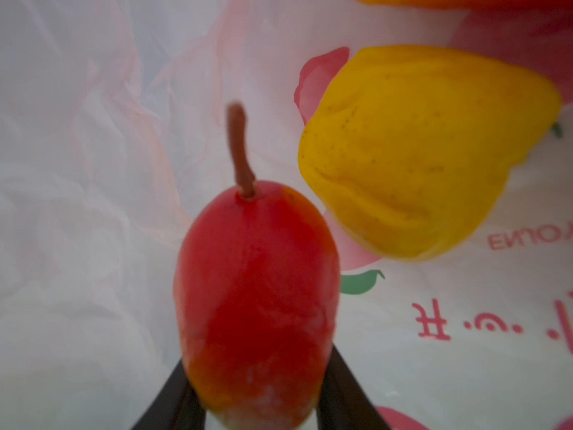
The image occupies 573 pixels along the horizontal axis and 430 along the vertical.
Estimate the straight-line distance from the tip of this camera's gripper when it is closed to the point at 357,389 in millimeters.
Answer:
42

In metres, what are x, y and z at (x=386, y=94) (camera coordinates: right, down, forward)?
(0.031, -0.035, 0.078)

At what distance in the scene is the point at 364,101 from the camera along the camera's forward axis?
0.081 m

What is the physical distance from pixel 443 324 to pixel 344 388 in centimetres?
10.0

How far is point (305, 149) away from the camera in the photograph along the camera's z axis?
9.4cm

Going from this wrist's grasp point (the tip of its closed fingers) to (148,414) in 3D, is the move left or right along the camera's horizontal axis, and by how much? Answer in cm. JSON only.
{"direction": "left", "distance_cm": 2.3}

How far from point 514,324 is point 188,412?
13.3 cm

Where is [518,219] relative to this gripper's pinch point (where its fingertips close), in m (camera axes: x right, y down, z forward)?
(0.098, -0.046, 0.007)

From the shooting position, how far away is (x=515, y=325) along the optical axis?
0.379 feet

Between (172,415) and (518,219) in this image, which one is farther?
(518,219)

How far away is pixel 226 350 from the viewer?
0.062m

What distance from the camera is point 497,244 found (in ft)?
0.363

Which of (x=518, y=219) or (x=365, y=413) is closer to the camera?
(x=365, y=413)

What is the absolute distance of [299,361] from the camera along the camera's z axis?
0.217 feet

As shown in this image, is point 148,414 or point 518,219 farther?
point 518,219

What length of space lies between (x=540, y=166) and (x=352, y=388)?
0.317 ft

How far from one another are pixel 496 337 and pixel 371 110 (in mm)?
115

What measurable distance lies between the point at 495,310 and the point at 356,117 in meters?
0.105

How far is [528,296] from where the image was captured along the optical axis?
108 millimetres

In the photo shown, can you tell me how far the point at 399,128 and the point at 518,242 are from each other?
7.2 centimetres

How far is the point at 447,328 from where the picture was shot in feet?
0.450

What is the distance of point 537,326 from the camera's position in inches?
4.32

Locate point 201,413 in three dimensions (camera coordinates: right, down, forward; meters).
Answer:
(-0.024, 0.052, 0.067)

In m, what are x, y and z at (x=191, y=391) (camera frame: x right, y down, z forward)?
(-0.027, 0.045, 0.065)
